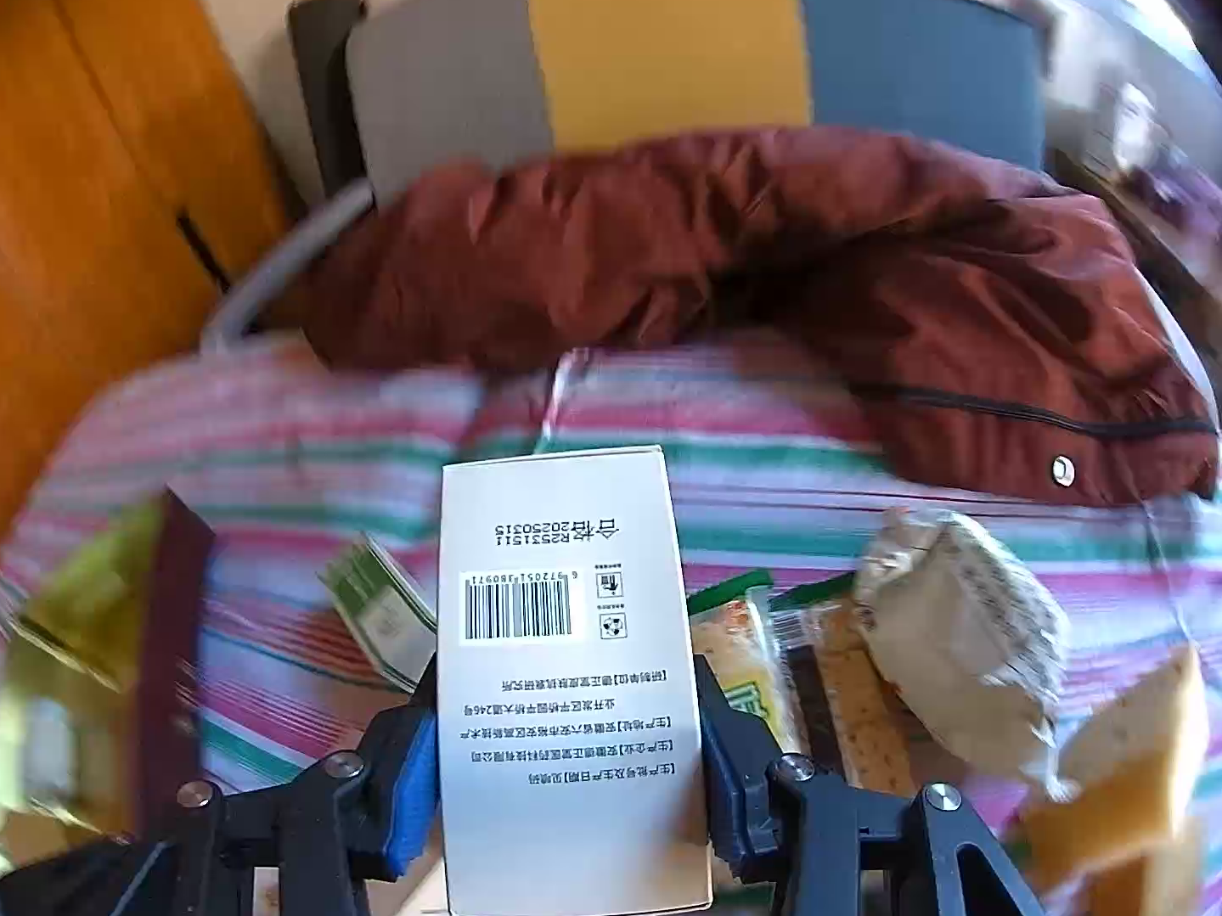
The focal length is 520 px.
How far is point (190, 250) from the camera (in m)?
0.839
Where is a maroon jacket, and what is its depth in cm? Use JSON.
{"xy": [783, 248], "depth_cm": 22.7}
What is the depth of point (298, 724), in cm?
20.6
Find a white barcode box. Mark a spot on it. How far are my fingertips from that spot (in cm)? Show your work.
Where the fingertips would meet: at (572, 672), depth ~ 12.9 cm
White barcode box: at (562, 672), depth ~ 9.4 cm
Ahead = object depth - fingertip depth = 9.4 - 12.9 = -3.5 cm
Right of the fingertips ~ -0.2 cm
Down from the fingertips ~ -1.0 cm
Total distance = sqrt(ahead**2 + right**2 + down**2) = sqrt((-3.5)**2 + (-0.2)**2 + (-1.0)**2) = 3.6 cm
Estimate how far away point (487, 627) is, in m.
0.099
